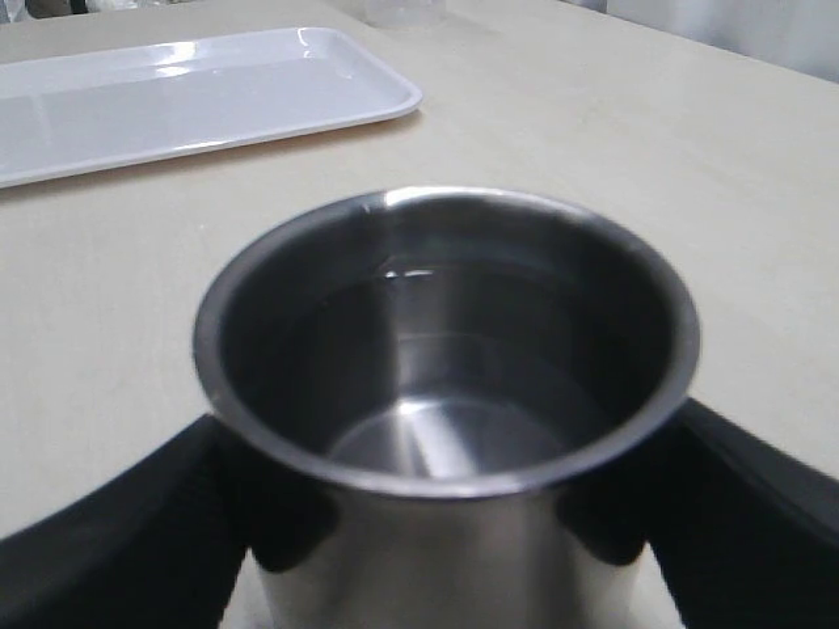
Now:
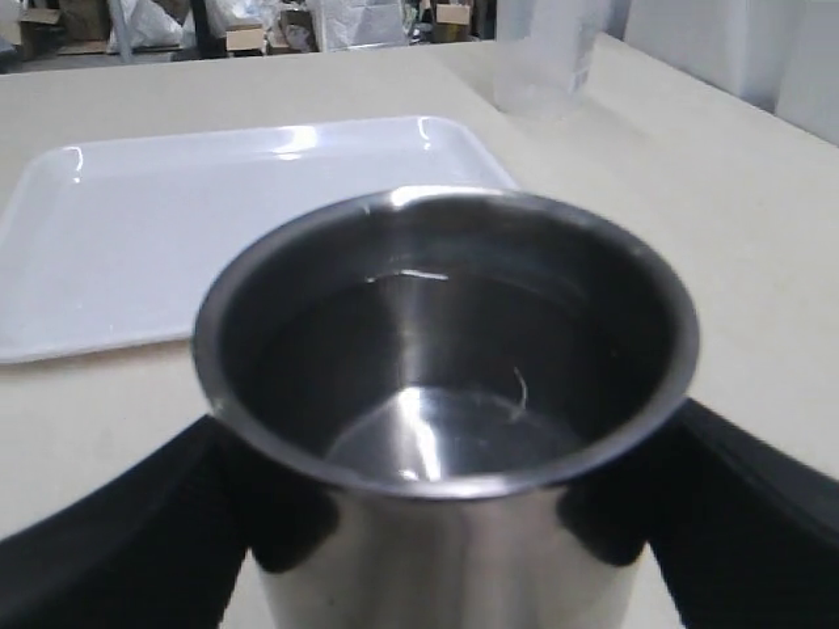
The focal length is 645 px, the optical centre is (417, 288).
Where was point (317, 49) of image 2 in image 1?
hidden
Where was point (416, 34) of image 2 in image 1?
hidden
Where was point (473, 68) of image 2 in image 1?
[345, 0]
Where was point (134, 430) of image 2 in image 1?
[59, 234]
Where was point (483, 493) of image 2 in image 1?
moved
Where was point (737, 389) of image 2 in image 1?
[554, 169]
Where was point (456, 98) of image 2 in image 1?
[330, 20]
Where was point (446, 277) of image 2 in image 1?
moved
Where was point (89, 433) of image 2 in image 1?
[20, 239]
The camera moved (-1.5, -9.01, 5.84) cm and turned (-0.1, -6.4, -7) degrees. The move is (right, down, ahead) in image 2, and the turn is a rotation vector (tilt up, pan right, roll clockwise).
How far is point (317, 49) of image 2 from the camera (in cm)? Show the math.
Same point in image 1: hidden, so can't triangulate
Depth by eye ≈ 296.4 cm
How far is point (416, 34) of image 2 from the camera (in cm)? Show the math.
Same point in image 1: hidden, so can't triangulate
Depth by eye ≈ 376.4 cm
